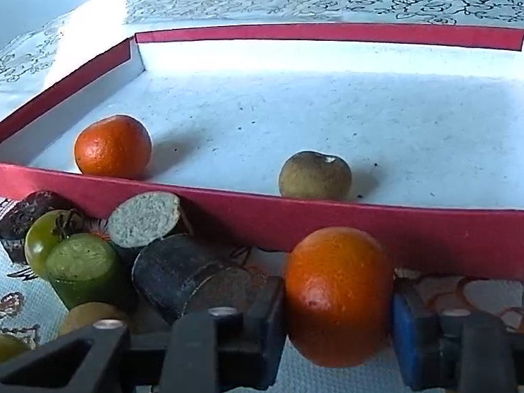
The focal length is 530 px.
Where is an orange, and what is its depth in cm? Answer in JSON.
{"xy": [338, 275], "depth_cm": 12.7}
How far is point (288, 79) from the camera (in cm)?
36.6
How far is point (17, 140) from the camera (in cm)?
30.9
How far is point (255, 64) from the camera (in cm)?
38.9
